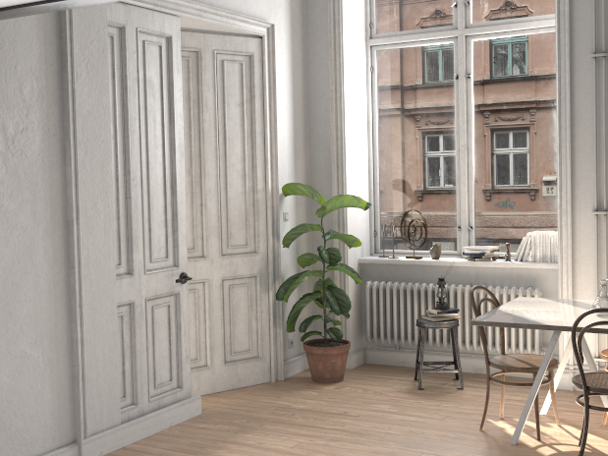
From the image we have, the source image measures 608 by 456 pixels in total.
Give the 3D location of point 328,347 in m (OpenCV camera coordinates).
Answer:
(0.20, 0.95, 6.98)

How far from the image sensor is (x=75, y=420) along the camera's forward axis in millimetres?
5153

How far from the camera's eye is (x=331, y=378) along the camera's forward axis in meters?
7.06

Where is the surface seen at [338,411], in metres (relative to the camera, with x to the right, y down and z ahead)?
(0.24, 1.31, 6.23)

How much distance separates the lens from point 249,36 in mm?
6957

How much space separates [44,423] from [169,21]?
9.13ft

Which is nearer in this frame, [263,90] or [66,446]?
[66,446]

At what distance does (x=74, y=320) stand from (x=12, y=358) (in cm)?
48

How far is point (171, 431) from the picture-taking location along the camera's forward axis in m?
5.81

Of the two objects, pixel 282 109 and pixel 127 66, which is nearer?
pixel 127 66

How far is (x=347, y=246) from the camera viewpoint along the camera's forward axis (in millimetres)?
7551

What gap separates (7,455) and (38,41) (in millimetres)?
2294

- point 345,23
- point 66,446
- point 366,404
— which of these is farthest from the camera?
point 345,23

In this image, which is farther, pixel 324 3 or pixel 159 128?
pixel 324 3

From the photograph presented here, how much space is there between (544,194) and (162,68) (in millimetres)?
3323

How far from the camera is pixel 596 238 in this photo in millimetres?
6509

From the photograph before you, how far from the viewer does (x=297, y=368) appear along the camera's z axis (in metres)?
7.47

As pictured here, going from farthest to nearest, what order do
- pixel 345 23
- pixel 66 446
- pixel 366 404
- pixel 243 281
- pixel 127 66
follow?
pixel 345 23, pixel 243 281, pixel 366 404, pixel 127 66, pixel 66 446

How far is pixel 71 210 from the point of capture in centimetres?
507

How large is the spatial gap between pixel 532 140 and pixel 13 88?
430 cm

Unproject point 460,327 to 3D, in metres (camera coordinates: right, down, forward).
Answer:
(1.28, 0.82, 7.20)

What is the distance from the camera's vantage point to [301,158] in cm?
756

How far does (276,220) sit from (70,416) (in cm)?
260
